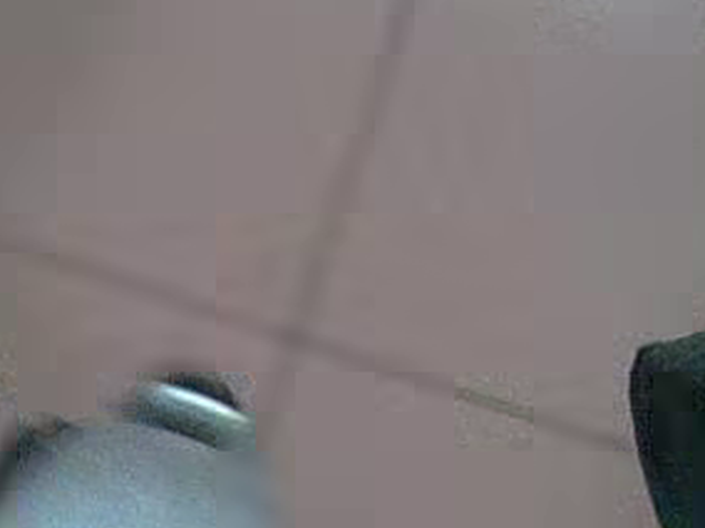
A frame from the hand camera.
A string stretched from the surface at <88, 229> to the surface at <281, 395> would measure 15.9 cm.
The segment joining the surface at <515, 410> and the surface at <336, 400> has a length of 11.5 cm.
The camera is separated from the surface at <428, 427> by 64.7 cm.
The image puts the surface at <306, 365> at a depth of 63.2 cm.
